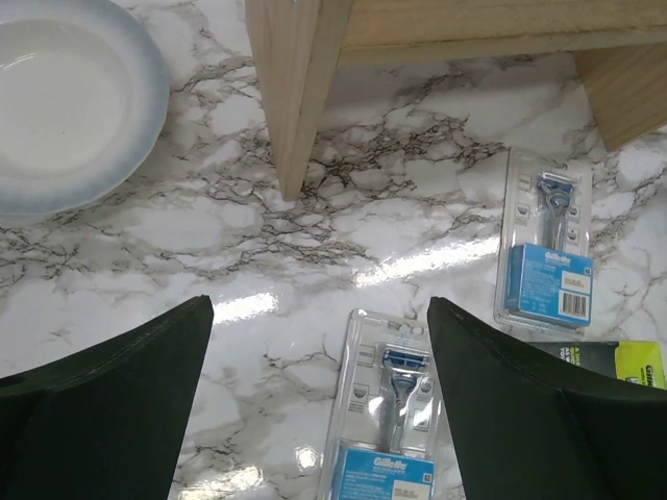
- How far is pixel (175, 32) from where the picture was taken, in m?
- Approx. 0.41 m
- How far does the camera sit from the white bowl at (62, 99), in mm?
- Approx. 362 mm
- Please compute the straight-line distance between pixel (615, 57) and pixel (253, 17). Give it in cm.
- Approx. 39 cm
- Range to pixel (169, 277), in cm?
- Approx. 36 cm
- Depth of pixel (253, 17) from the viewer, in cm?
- Approx. 36 cm
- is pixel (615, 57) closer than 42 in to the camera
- Yep
